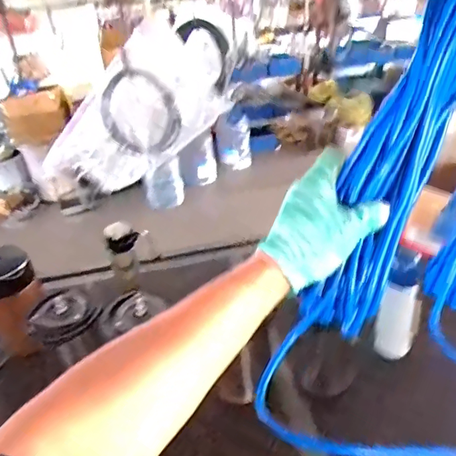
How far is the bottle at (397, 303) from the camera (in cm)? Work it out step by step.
Edges: (418, 253), (386, 359)
Physical size ≈ 21.7 cm
Apparent size = √((418 − 386)² + (359 − 253)²) = 111 px
Focal length ≈ 460 px
Distance = focal length × physical size ÷ apparent size = 460 × 21.7 ÷ 111 = 89.9 cm
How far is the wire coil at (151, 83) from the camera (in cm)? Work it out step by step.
Edges: (141, 69), (141, 153)
Physical size ≈ 8.7 cm
Apparent size = 153 − 69 = 84 px
Distance = focal length × physical size ÷ apparent size = 460 × 8.7 ÷ 84 = 47.6 cm
